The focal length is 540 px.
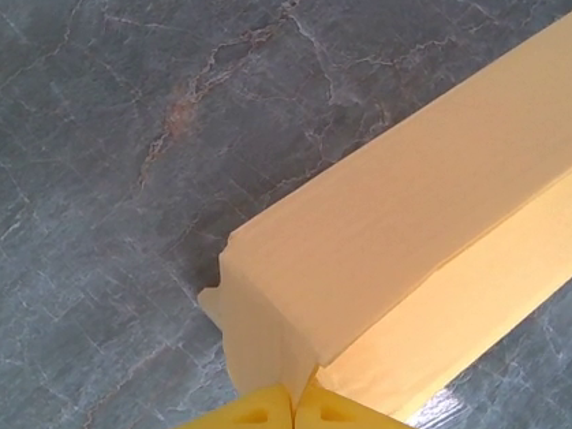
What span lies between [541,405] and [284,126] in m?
0.170

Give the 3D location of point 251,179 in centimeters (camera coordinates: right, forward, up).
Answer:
(-1.3, 21.2, 1.4)

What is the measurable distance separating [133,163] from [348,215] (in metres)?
0.123

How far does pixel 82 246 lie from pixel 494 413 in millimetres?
187

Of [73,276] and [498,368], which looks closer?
[73,276]

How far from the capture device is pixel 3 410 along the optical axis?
0.185m

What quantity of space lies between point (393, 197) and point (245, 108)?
4.78 inches

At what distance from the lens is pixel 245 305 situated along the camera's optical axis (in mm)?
99

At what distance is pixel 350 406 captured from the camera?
8.2 centimetres

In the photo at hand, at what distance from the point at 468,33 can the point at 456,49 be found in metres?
0.010

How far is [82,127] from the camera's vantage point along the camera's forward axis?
19.6 cm

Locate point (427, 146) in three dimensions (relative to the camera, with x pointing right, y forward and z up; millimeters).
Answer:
(30, 113, 14)

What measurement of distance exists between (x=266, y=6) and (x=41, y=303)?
14.2 cm

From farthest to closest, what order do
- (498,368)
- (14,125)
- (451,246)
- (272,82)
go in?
(498,368) → (272,82) → (14,125) → (451,246)

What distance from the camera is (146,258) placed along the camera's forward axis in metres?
0.200

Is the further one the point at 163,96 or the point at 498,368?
the point at 498,368

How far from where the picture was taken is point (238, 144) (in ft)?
0.691

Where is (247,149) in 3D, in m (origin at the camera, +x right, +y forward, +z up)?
(-0.015, 0.211, 0.025)

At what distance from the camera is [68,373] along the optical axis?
0.191m

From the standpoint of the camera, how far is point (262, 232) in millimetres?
101

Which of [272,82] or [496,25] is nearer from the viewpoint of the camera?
[272,82]

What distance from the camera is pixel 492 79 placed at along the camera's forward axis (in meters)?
0.126

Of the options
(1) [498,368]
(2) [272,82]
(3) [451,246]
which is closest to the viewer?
(3) [451,246]
